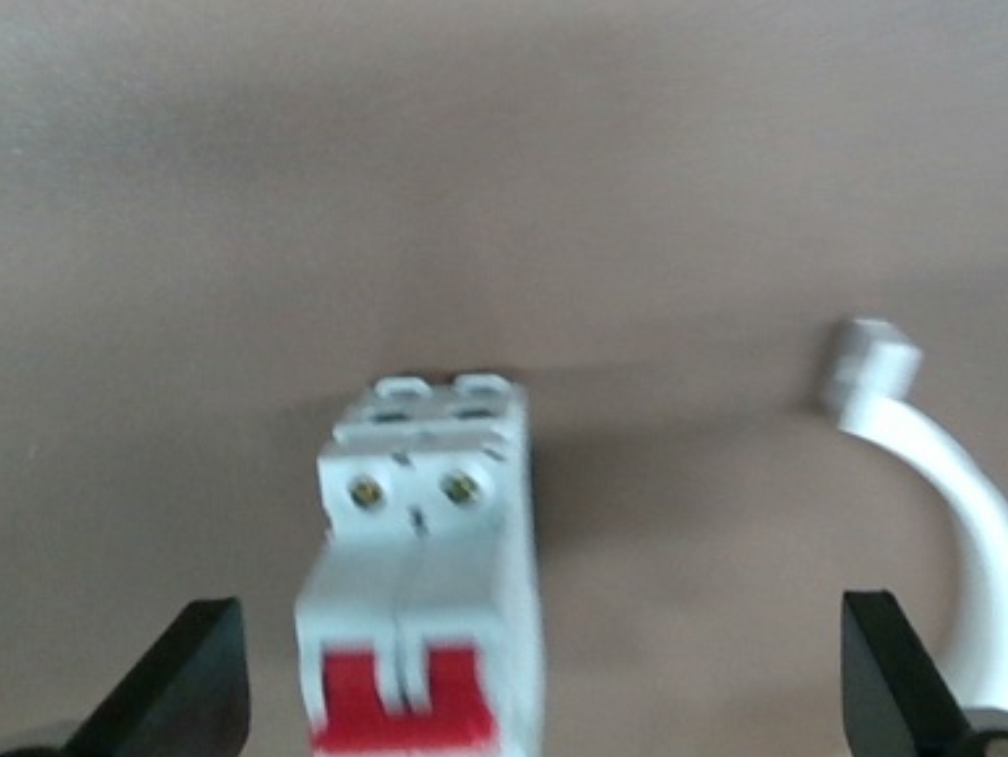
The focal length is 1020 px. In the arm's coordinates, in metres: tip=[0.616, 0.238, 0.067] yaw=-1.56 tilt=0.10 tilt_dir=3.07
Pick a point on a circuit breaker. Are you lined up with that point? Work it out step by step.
Circuit breaker: pixel (417, 606)
Going straight down, the gripper lands at: (563, 439)
Error right in the picture ≈ -0.022 m
Error up in the picture ≈ -0.003 m
Picture right, in the arm's axes = (cos(yaw), sin(yaw)) = (cos(-1.56), sin(-1.56)) = (0.011, -1.000)
Picture up, in the arm's axes = (-sin(yaw), cos(yaw)) = (1.000, 0.011)
Move = error right · picture right + error up · picture up = -0.022 · (0.011, -1.000) + (-0.003) · (1.000, 0.011) = (-0.003, 0.022) m
Goal = tip + move = (0.616, 0.238) + (-0.003, 0.022) = (0.613, 0.260) m
Length of the move = √((-0.003)² + 0.022²) = 0.022 m
Lined up (within 0.02 m)? 0.022 ≥ 0.02, so no
